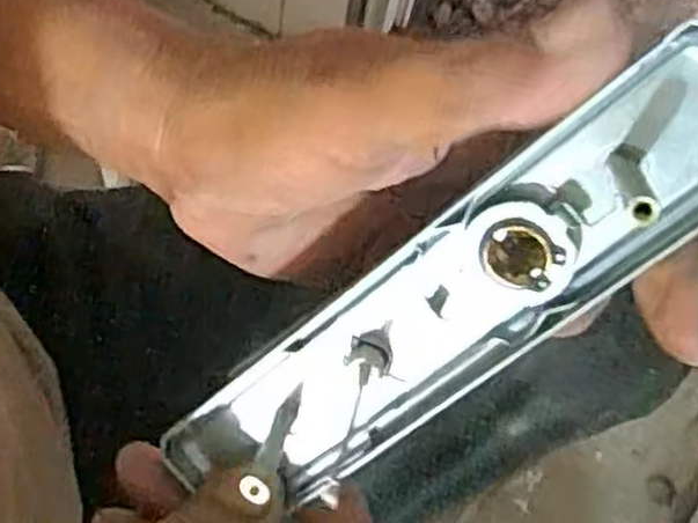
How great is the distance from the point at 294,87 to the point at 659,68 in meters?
0.082

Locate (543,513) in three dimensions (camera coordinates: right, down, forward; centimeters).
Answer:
(19.0, 25.2, 96.1)

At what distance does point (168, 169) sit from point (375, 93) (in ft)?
0.254

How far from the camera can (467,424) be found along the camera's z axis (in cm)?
44.4

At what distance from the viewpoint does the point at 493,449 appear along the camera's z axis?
44.7cm

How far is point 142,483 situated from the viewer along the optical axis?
0.257 meters

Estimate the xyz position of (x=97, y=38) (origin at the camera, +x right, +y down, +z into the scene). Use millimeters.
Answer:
(-77, -68, 251)

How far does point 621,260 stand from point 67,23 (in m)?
0.171

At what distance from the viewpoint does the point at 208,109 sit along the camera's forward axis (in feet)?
0.740

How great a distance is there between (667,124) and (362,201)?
0.296ft

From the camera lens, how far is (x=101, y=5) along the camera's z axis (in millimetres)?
257

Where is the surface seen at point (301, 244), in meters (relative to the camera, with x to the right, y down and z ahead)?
(-0.016, -0.006, 0.274)

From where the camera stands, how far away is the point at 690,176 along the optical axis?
21.2cm

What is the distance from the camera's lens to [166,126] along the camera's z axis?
0.239 meters

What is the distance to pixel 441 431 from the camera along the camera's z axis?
0.442 m

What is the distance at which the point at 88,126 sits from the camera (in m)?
0.268

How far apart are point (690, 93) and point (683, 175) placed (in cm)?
1.9

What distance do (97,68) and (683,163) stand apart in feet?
0.525
